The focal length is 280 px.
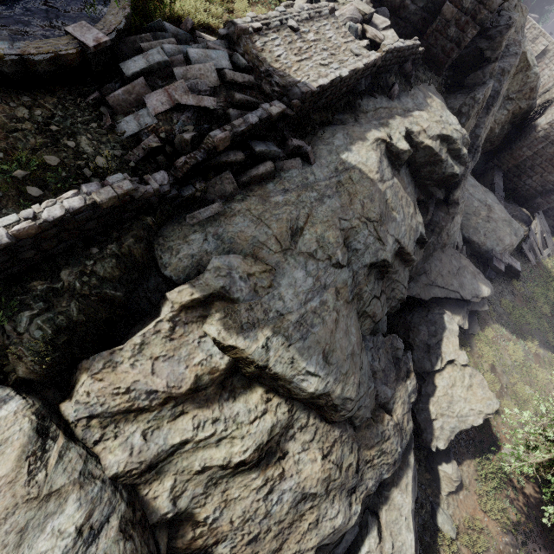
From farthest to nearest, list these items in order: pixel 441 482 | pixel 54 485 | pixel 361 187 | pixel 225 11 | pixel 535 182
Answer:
pixel 535 182
pixel 441 482
pixel 225 11
pixel 361 187
pixel 54 485

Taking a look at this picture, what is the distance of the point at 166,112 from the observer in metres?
4.45

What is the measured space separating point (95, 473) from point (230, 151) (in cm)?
475

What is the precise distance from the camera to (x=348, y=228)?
18.3ft

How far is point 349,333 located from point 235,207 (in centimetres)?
305

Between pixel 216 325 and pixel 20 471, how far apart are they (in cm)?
241

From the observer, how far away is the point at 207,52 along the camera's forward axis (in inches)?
194

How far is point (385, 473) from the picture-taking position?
239 inches

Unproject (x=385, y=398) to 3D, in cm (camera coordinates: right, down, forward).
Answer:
(255, 285, 650)

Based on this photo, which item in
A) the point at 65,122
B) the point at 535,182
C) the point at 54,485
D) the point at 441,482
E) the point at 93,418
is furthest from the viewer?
the point at 535,182

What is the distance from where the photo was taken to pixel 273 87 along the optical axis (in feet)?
17.7

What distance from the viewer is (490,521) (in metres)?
10.1

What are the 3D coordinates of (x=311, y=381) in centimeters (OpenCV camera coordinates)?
(53, 161, 427)

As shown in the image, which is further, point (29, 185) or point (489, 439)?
point (489, 439)

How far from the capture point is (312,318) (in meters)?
4.49

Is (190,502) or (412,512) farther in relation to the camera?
(412,512)

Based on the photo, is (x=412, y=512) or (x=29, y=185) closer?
(x=29, y=185)

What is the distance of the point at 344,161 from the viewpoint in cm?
615

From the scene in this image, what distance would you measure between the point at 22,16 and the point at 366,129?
6.69 meters

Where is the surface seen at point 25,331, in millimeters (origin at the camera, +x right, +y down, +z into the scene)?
(-2826, 618, 3113)

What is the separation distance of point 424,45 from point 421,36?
31 centimetres

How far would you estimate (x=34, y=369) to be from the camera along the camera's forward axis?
10.5ft

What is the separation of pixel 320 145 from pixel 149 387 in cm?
573
